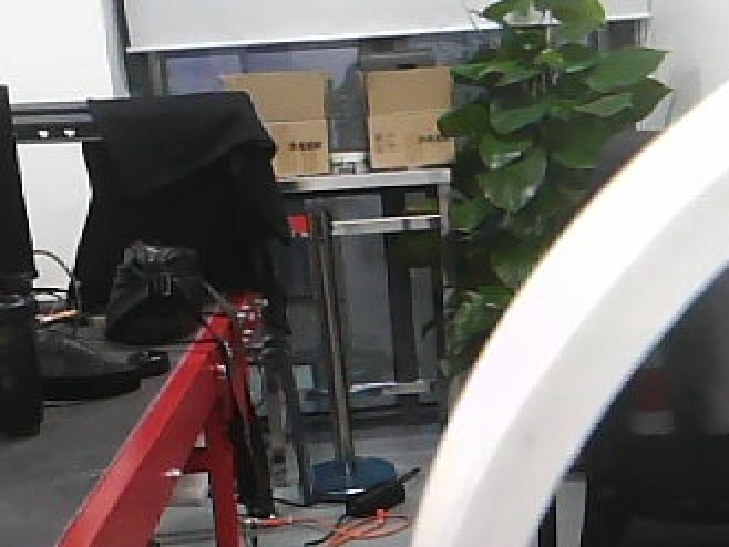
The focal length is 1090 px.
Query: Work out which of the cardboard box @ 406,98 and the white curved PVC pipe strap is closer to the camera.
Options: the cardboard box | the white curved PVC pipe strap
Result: the white curved PVC pipe strap
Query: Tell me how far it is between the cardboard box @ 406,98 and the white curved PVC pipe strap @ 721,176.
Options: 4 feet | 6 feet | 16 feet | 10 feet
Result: 10 feet
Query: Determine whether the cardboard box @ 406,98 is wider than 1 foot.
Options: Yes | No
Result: No
